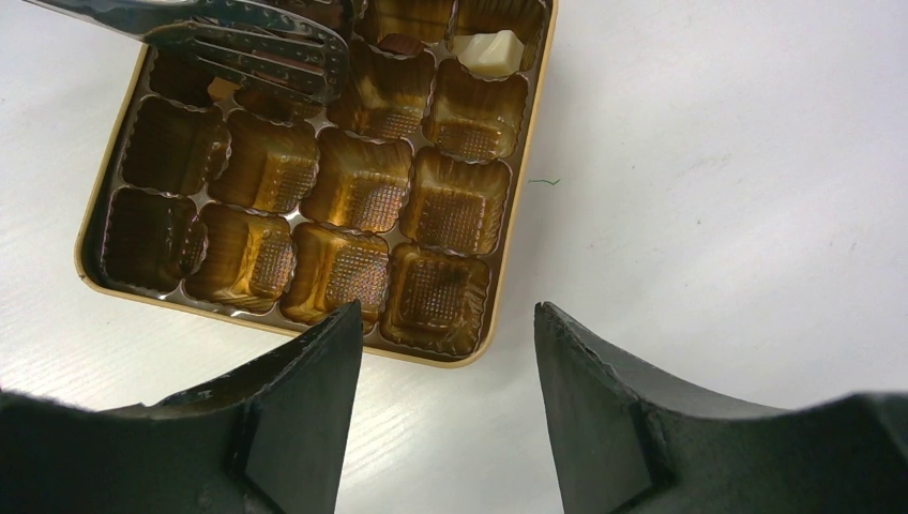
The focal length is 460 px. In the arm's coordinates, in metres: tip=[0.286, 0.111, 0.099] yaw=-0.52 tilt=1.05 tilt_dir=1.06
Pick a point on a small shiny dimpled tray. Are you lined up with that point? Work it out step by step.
Small shiny dimpled tray: at (222, 222)
Going straight down, the gripper lands at: (450, 319)
Gap right in the image ≈ -0.104 m
Gap up in the image ≈ 0.043 m
Image right, in the arm's axes = (cos(yaw), sin(yaw)) = (cos(-0.52), sin(-0.52)) = (0.868, -0.497)
Image up, in the arm's axes = (-sin(yaw), cos(yaw)) = (0.497, 0.868)
Move = gap right × image right + gap up × image up = -0.104 × (0.868, -0.497) + 0.043 × (0.497, 0.868) = (-0.069, 0.089) m
Goal = tip + move = (0.286, 0.111) + (-0.069, 0.089) = (0.217, 0.200) m
Length of the move = √((-0.069)² + 0.089²) = 0.113 m
Lined up (within 0.02 m)? 0.113 ≥ 0.02, so no
